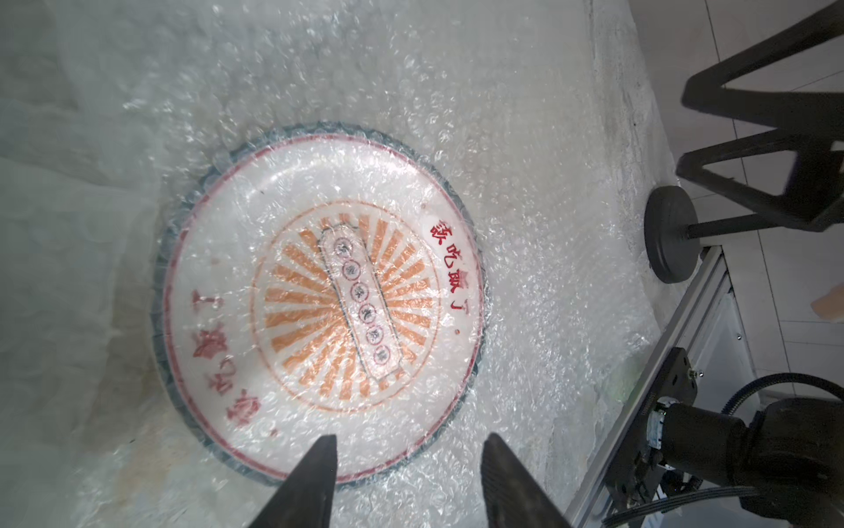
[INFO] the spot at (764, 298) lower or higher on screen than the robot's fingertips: Higher.
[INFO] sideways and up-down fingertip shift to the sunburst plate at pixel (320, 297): 2.0 in left, 0.2 in up.
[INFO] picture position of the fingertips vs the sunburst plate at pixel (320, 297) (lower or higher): Lower.
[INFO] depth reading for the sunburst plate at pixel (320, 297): 6.1 in.
